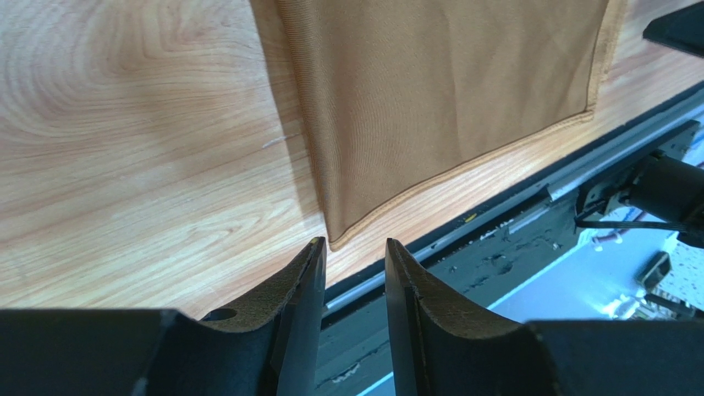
**Question:** Can you confirm the cloth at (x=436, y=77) lies to the right of the end effector?
**Answer:** Yes.

**Question:** What is the projected distance from the fingertips to the cloth along the approach direction? Use cm. Answer in a sentence.
**Answer:** In the gripper's forward direction, the gap from the tips to the cloth measures 10 centimeters.

